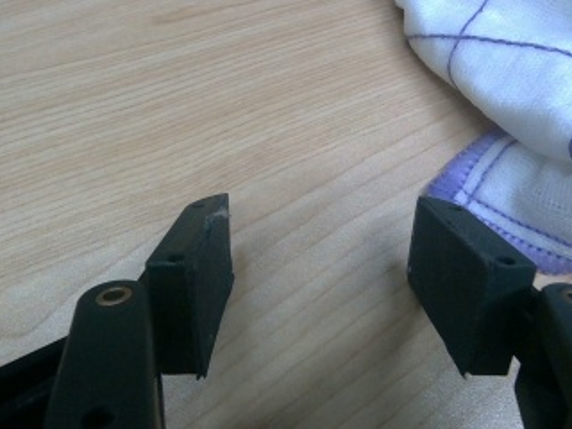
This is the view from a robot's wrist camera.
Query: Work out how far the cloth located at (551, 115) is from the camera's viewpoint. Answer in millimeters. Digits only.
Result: 103
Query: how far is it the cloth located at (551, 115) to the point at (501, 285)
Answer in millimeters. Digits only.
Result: 63
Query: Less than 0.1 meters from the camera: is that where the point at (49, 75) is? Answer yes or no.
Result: no
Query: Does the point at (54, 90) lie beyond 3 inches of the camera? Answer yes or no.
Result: yes
